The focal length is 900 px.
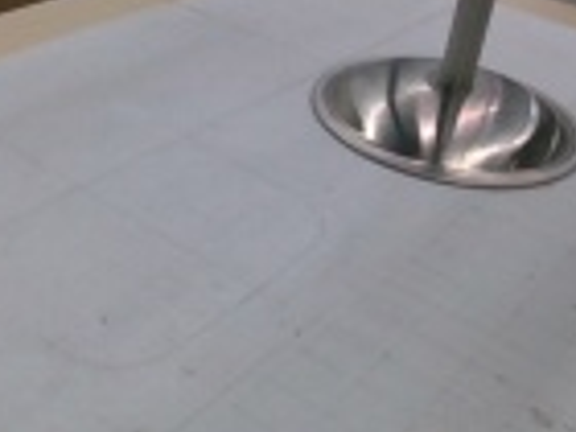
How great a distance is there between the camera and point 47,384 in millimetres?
294

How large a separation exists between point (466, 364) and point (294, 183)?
0.131 metres

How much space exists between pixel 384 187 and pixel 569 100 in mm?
174

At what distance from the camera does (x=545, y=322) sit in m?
0.359

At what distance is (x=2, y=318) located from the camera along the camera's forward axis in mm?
317

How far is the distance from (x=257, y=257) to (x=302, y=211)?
0.044 m

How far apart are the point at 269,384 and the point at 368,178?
15.4 centimetres

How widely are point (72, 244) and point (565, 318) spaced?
0.200 meters

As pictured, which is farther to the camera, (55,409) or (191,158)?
(191,158)

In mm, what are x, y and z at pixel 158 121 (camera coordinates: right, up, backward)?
(-68, 49, -459)

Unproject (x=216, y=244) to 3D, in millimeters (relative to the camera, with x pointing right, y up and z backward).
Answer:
(-31, -12, -373)

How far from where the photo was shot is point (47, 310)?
0.324m

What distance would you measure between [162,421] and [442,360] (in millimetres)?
107

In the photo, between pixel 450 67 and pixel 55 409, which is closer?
pixel 55 409

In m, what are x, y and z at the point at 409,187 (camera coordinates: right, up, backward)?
(0.057, 0.014, -0.435)

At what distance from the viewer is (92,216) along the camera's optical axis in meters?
0.378

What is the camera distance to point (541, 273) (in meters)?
0.388

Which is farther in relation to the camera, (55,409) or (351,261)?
(351,261)

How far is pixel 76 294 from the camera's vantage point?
1.099 feet

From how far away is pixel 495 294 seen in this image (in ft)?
1.215

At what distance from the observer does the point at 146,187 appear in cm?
40.4

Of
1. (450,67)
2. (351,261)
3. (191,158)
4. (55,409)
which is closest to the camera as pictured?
(55,409)

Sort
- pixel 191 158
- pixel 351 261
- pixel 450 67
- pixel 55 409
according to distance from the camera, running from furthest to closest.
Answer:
pixel 450 67 → pixel 191 158 → pixel 351 261 → pixel 55 409
